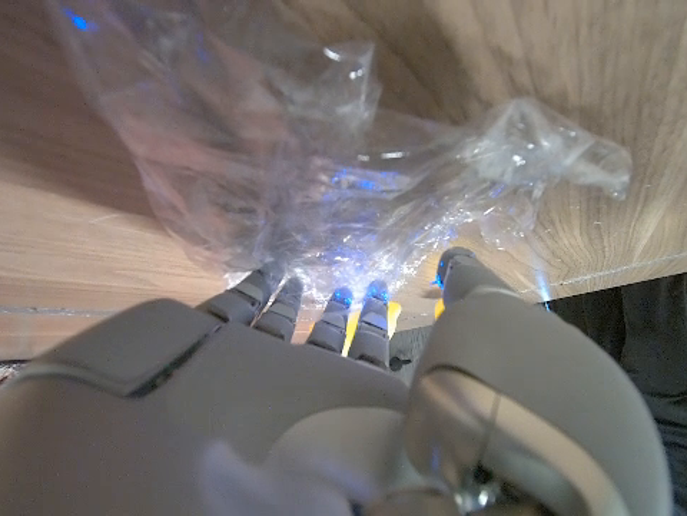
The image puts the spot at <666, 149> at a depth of 136 mm.
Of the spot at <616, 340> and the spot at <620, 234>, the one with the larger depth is the spot at <616, 340>.
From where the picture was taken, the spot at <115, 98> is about 75 mm away.
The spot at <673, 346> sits 1006 mm from the camera.
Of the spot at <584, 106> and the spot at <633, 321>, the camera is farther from the spot at <633, 321>.
